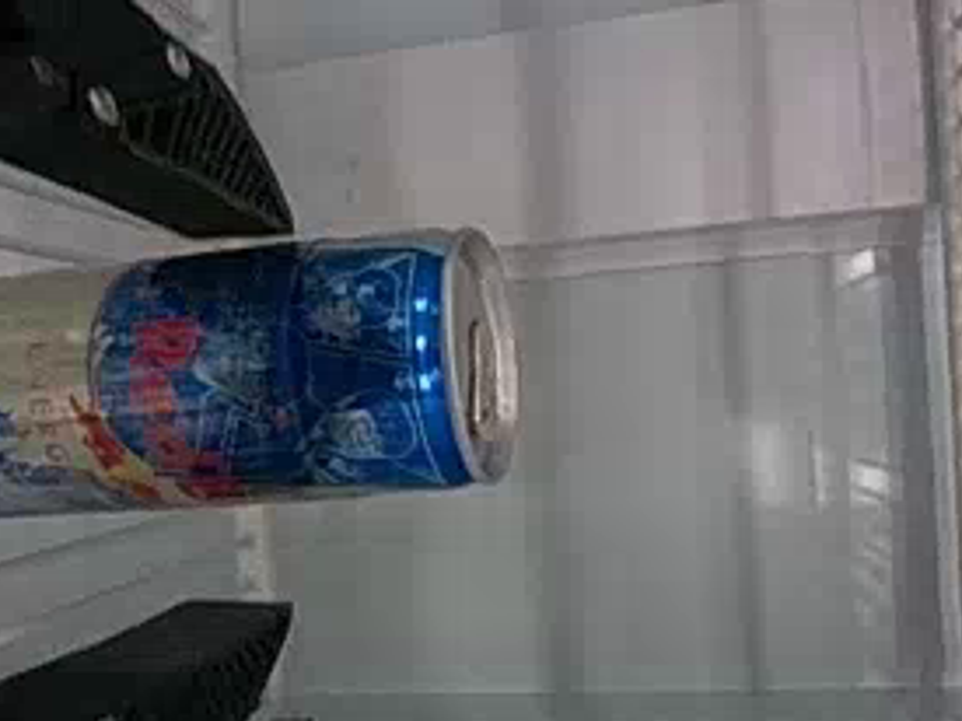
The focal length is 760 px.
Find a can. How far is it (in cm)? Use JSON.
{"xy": [288, 372], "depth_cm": 13.3}
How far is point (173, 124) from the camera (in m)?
0.137
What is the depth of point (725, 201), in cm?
28.7
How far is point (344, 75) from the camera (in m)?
0.305
